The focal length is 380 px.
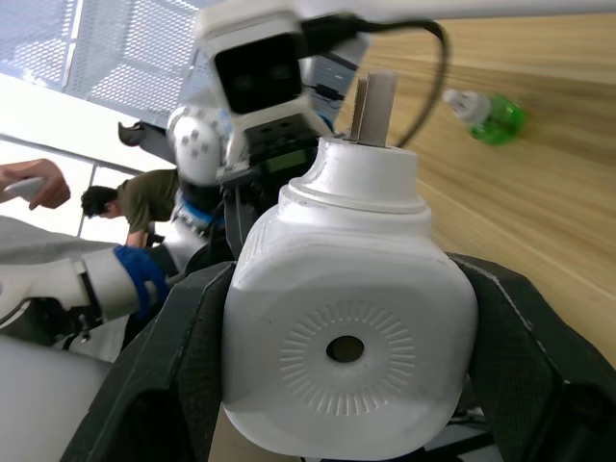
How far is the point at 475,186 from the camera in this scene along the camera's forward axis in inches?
15.73

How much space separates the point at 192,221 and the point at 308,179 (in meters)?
0.27

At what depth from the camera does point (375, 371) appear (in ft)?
0.28

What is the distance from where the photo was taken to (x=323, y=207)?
3.17 inches

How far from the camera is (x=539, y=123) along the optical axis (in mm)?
349

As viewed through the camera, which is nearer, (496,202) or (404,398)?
(404,398)

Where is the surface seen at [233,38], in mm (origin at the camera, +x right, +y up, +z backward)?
(-30, 79, -148)

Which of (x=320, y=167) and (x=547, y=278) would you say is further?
(x=547, y=278)

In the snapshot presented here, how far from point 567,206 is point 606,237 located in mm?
41

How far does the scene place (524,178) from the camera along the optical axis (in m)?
0.35

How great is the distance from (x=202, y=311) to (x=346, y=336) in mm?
32

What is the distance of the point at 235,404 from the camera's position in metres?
0.08

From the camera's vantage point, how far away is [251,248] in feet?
0.27

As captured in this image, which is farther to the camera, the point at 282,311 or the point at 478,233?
the point at 478,233

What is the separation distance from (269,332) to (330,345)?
0.01m

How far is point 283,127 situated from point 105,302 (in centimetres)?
21.8

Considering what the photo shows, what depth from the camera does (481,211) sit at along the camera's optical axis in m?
0.39

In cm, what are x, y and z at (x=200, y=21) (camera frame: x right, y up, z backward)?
(-4.5, 8.9, -15.3)

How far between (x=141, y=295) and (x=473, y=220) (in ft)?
1.09

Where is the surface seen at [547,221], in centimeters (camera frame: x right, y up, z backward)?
(20.8, 1.2, -32.3)

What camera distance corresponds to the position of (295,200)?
0.09m
